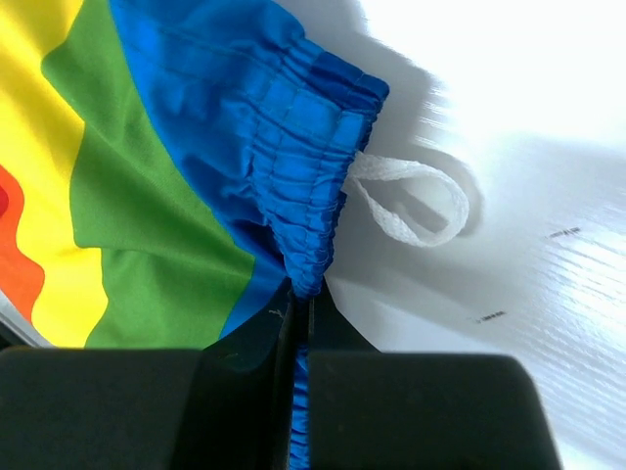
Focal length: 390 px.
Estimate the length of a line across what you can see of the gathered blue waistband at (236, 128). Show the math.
Real span ≈ 5.8 cm
Edges: (182, 172), (330, 54)
Span in the image = sqrt((330 - 182)^2 + (172 - 54)^2) = 189 px
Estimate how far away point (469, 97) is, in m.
0.097
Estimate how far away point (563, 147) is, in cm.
9.2
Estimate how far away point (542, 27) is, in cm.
8.4
